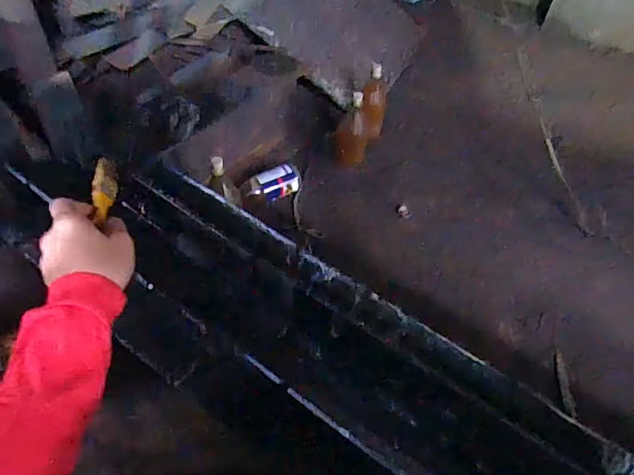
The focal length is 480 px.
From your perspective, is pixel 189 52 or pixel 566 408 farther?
pixel 189 52

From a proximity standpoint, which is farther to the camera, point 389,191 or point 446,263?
point 389,191

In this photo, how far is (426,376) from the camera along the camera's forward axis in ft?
1.653

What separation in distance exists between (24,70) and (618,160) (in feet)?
4.623

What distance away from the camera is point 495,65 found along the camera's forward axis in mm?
1541

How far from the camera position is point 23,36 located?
0.882m

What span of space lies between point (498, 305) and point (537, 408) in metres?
0.428

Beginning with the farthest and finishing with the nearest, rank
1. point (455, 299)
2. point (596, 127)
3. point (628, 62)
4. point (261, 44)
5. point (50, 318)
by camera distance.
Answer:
point (628, 62) → point (596, 127) → point (261, 44) → point (455, 299) → point (50, 318)

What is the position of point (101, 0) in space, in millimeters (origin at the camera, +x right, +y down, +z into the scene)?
(-505, -555, 1133)

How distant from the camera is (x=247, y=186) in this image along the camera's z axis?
101.5cm

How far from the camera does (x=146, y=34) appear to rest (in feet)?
3.528

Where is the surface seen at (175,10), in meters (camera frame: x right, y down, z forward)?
(-0.320, -0.512, 1.094)

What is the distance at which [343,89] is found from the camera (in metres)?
1.218

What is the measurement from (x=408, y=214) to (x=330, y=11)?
2.223 feet

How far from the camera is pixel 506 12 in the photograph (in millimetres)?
1884

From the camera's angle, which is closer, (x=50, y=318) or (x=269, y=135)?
(x=50, y=318)

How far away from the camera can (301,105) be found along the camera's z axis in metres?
1.128

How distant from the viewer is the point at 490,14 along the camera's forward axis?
192.0 centimetres

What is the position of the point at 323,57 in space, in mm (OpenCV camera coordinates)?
(17, -473, 1272)

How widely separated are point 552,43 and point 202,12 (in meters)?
1.356

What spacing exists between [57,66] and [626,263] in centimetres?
122.8

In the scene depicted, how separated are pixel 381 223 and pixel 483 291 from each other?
268 millimetres

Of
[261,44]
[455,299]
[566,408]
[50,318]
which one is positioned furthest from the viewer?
[261,44]
